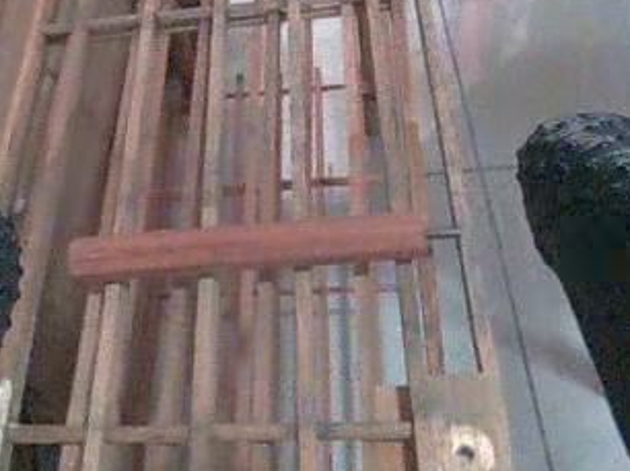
Ranking the surface at 515,35 and the surface at 248,227 by depth, the farther comes out as the surface at 515,35.
Seen from the camera, the surface at 620,243 lies at a depth of 3.4 inches.
In the real scene, the surface at 515,35 and the surface at 375,85 are separated by 26.0 inches, point to point.
The surface at 274,264 and the surface at 68,66 sit about 7.8 inches from each other.
Depth-wise, of the surface at 274,264 and the surface at 68,66, the nearer is the surface at 274,264.
A string stretched from the surface at 544,210 to the surface at 248,227 would measure 11.4 inches.
